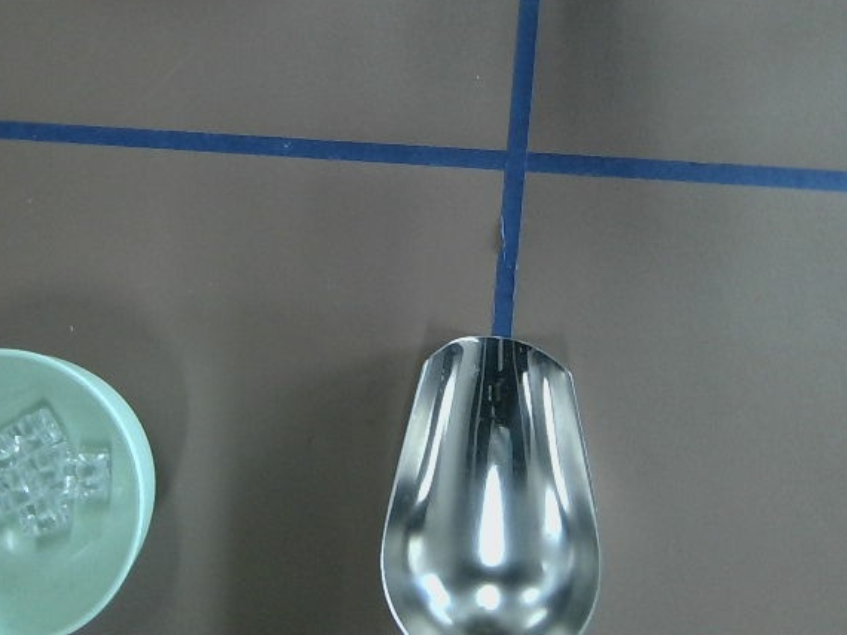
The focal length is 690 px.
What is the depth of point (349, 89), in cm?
35.7
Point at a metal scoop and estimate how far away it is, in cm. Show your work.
Location: (492, 537)
Edge pixels: (394, 486), (590, 486)
Apparent size = 590 − 394 = 196 px
Physical size ≈ 9.1 cm
Distance = focal length × physical size / apparent size = 690 × 9.1 / 196 = 32.0 cm
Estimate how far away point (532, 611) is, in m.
0.311
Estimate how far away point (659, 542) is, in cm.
33.8
